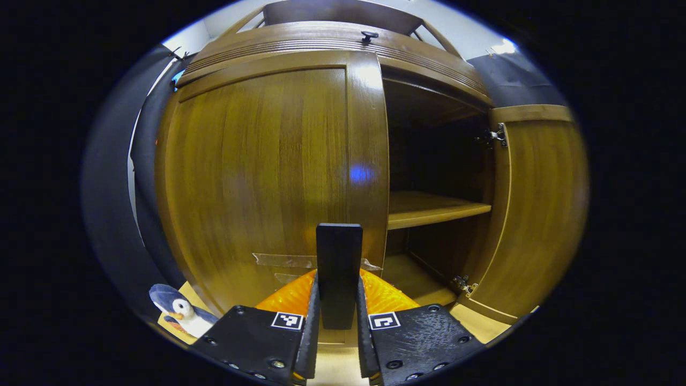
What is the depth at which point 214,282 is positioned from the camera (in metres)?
0.16

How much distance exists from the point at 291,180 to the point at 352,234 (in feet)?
0.25

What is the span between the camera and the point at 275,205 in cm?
14.8

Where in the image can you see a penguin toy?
(181, 313)

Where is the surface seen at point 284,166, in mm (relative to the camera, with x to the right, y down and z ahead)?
(-49, -29, 143)

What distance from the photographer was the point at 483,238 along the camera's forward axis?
0.800 feet

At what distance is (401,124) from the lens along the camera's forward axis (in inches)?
16.31

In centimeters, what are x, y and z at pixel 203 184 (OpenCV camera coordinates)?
(-14.9, -1.3, 14.2)

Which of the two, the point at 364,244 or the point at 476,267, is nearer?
the point at 364,244

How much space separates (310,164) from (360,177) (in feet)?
0.15

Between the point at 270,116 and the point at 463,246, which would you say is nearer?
the point at 270,116

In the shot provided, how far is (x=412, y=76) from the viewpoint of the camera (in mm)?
164

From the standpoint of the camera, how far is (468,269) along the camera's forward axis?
27.3 cm

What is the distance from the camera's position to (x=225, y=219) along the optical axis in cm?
14.2

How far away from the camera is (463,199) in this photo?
0.994 feet

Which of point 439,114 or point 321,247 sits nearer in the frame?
point 321,247

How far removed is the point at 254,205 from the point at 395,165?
0.47m

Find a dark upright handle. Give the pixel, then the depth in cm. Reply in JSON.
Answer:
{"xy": [337, 273], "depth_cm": 12.0}

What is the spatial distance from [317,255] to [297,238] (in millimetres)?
45
